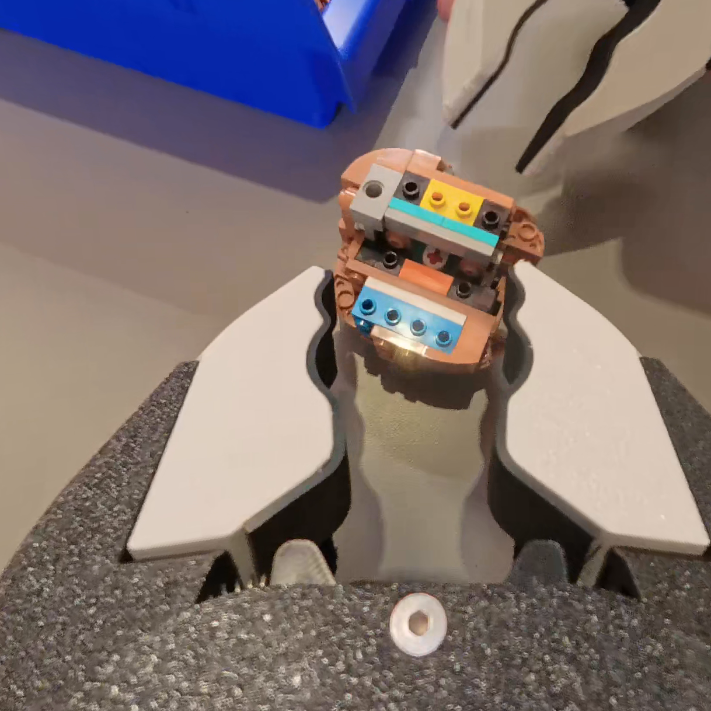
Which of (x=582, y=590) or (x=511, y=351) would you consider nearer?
(x=582, y=590)

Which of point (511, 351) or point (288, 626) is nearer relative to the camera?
point (288, 626)

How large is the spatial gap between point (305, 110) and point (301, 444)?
6.26 inches

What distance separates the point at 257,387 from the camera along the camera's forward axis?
90 millimetres

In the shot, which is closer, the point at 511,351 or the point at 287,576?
the point at 287,576

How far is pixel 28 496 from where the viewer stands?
17.9 cm

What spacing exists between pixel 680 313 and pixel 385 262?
119 millimetres

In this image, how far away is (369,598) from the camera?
2.18 inches

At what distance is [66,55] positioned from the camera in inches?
8.66

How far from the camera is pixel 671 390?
0.078 metres

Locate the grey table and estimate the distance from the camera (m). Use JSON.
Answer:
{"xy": [45, 289], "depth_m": 0.196}

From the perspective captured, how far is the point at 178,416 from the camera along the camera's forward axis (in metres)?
0.086

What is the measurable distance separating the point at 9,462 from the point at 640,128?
274 mm

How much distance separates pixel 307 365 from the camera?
94 mm

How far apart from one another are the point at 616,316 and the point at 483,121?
102 mm

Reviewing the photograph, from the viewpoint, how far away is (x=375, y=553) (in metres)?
0.162

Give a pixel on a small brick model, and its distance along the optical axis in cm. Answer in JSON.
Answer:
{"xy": [434, 229], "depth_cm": 12.4}

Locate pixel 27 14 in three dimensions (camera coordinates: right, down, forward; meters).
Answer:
(-0.132, -0.142, 0.201)

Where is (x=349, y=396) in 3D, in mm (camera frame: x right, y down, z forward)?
(0, 14, 173)
